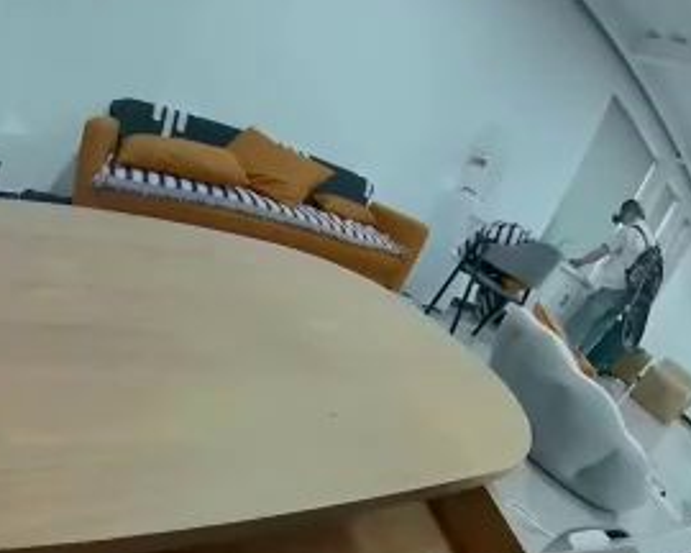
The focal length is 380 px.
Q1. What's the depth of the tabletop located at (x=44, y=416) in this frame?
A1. I'd say 14.6cm.

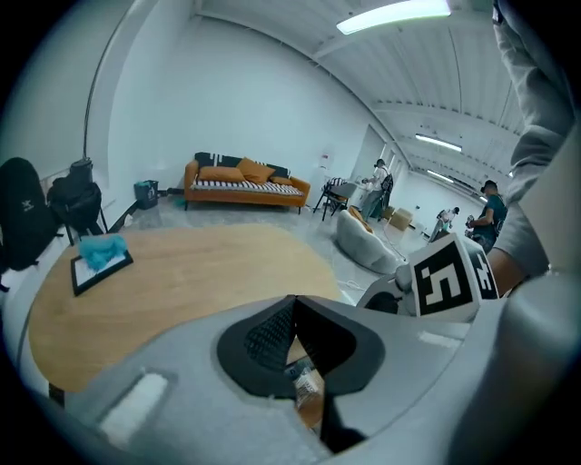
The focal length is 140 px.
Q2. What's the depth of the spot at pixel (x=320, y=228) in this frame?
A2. I'd say 212.6cm.

